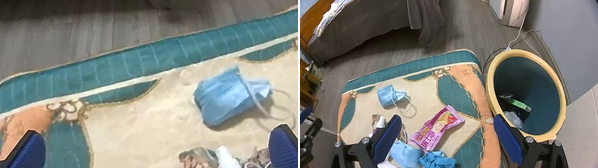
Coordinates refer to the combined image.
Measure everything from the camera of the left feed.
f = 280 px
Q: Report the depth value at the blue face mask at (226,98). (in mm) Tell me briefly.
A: 293 millimeters.
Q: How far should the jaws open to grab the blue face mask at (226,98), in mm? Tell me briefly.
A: 54 millimeters or so.
